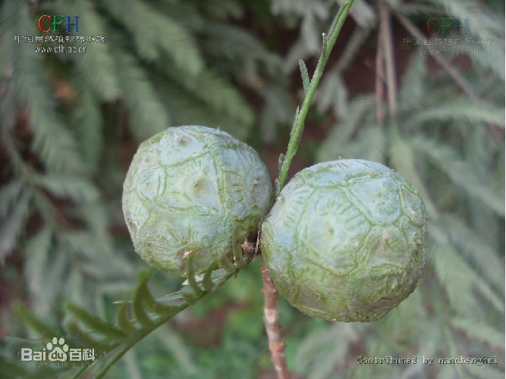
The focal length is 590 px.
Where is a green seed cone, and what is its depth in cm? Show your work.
Location: (346, 241)
Edge pixels: (275, 283), (419, 195)
Span in the image = sqrt((419 - 275)^2 + (283 - 195)^2) = 169 px
Actual span: about 2.4 cm
Depth = focal length * actual span / span in the image = 590 * 2.4 / 169 = 8.4 cm
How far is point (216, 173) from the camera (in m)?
0.089
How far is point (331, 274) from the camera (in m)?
0.083
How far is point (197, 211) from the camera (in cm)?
8.7
